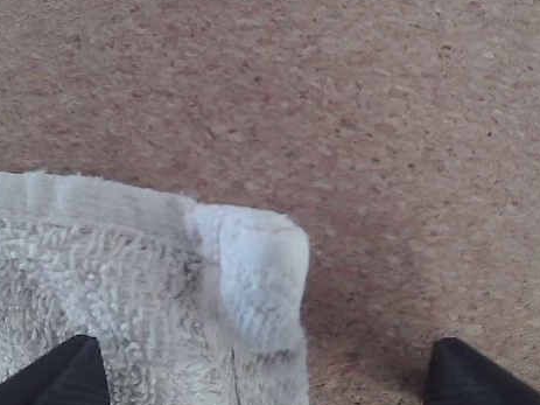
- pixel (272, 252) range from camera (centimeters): 10.5
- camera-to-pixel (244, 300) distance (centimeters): 10.5
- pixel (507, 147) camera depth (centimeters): 10.1
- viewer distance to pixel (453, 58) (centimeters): 10.2
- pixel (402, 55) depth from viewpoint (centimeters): 10.3
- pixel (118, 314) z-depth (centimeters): 10.8
